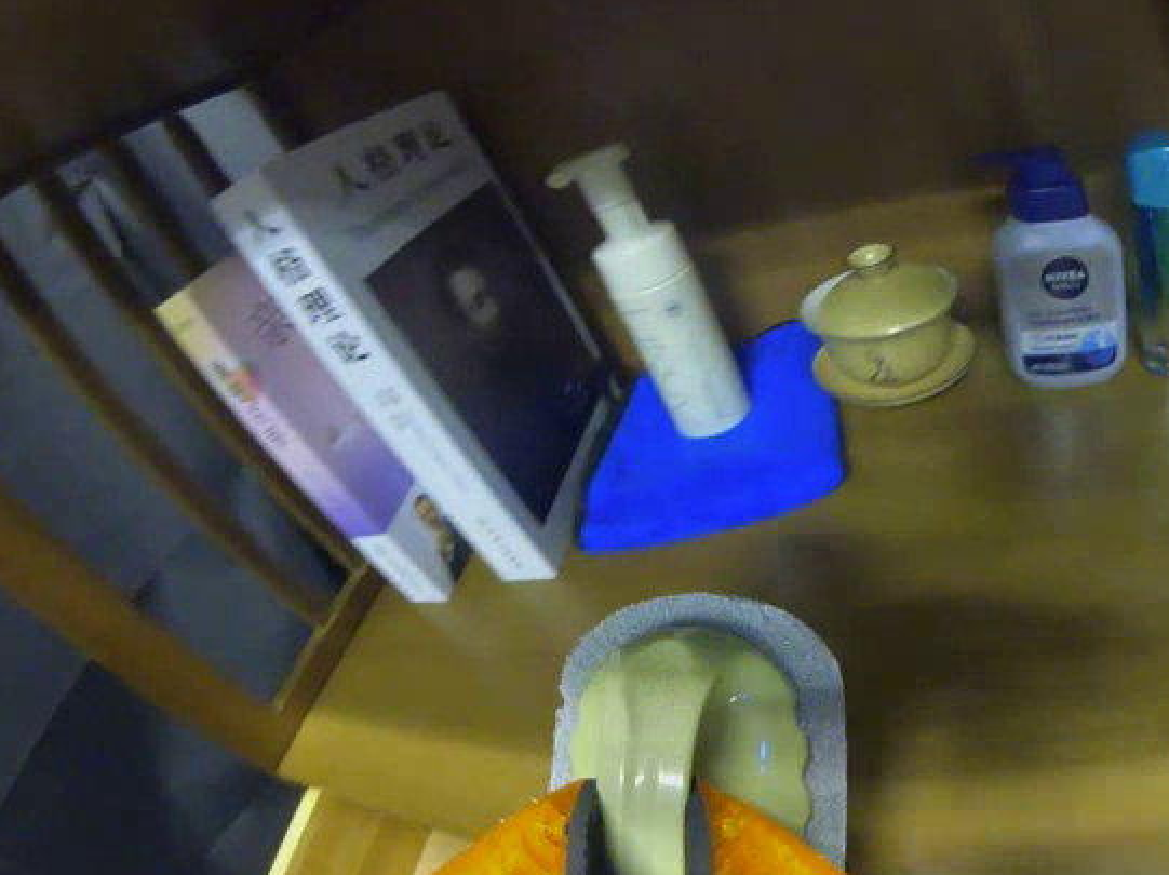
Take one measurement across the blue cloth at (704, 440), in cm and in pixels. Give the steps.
Physical size ≈ 13.0 cm
Endpoints: (596, 470), (833, 405)
Size in pixels = √((833 − 596)² + (470 − 405)²) = 246 px
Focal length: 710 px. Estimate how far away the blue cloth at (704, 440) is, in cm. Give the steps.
Depth = focal length × physical size / size in pixels = 710 × 13.0 / 246 = 37.5 cm
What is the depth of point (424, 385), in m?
0.289
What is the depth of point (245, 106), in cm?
33.4
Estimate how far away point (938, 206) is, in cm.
33.8
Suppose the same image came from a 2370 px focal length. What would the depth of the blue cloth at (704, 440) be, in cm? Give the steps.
Depth = focal length × physical size / size in pixels = 2370 × 13.0 / 246 = 125.2 cm
